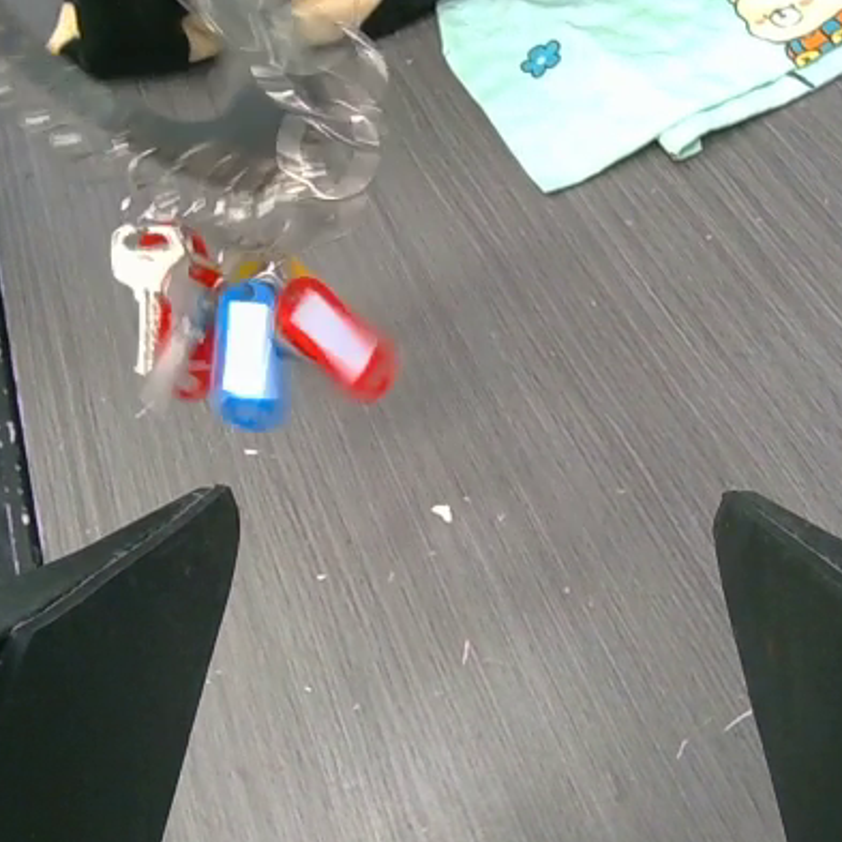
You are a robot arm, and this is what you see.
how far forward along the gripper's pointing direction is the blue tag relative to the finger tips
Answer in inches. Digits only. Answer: 3.3
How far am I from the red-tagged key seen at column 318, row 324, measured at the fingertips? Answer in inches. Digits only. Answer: 4.7
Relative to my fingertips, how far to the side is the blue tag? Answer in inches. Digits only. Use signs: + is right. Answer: -2.6
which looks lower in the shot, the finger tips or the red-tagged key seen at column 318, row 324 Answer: the finger tips
